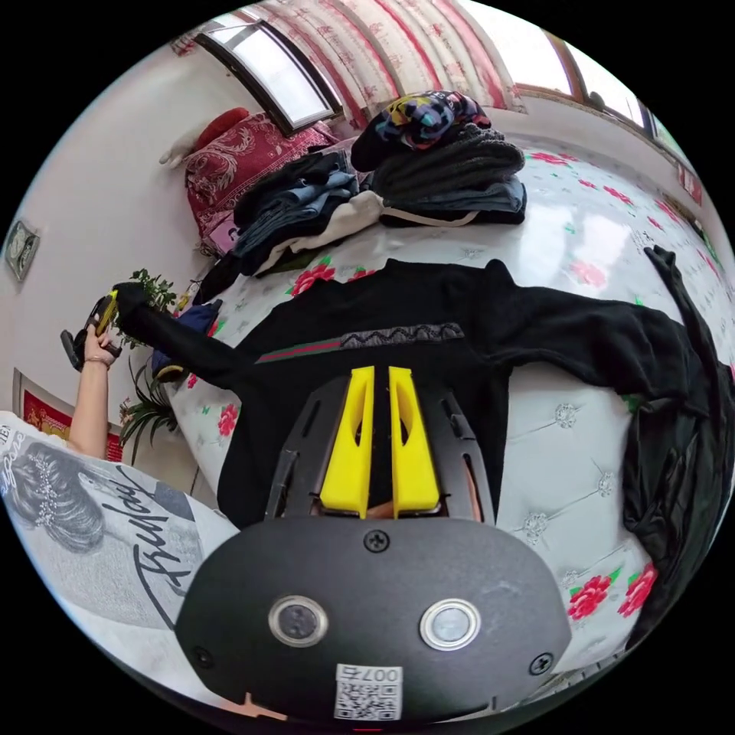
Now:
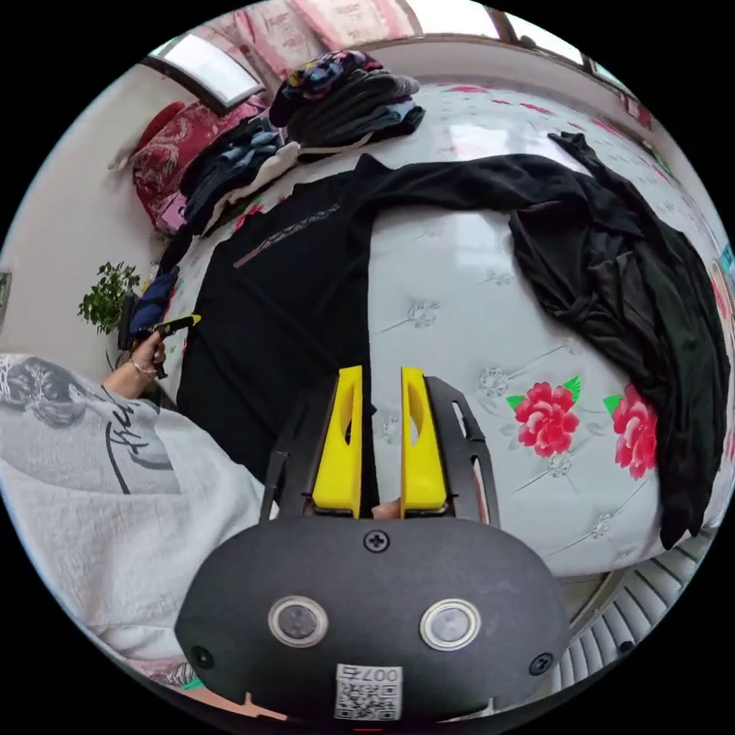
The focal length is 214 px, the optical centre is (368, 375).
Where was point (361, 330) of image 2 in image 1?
hidden
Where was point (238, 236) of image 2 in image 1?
[305, 305]
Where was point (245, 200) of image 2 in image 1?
[309, 253]
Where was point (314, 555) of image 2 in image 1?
on the gripper
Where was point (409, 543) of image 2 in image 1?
on the gripper
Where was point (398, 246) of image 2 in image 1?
[532, 429]
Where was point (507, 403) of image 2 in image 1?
[573, 592]
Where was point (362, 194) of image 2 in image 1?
[491, 324]
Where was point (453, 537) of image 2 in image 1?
on the gripper
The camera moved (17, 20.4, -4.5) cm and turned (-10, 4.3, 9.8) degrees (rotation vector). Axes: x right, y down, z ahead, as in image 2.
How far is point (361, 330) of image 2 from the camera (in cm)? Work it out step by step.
Match in image 1: hidden, so can't triangulate
Depth ≈ 30.0 cm
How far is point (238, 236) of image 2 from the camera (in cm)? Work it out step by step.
Match in image 1: (305, 305)
Lens distortion: too large to triangulate
Depth ≈ 52.3 cm
